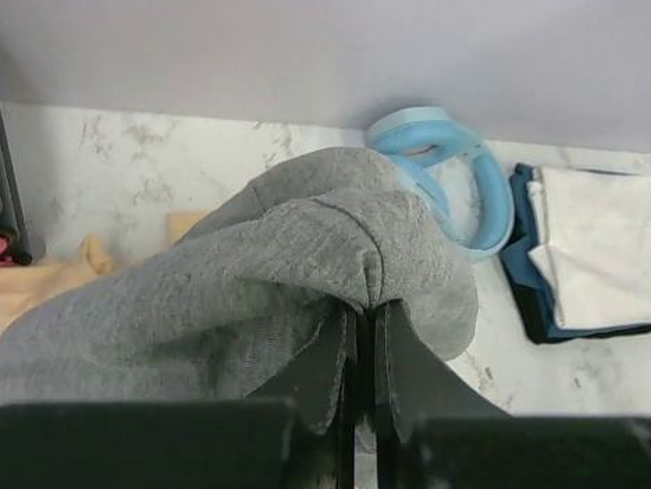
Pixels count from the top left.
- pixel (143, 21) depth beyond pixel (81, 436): 0.459m.
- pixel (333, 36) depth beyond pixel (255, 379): 0.388m.
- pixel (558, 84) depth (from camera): 0.638m.
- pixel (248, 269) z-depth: 0.136m.
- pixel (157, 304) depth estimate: 0.145m.
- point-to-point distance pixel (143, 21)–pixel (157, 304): 0.425m.
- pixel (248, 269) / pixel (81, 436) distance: 0.101m.
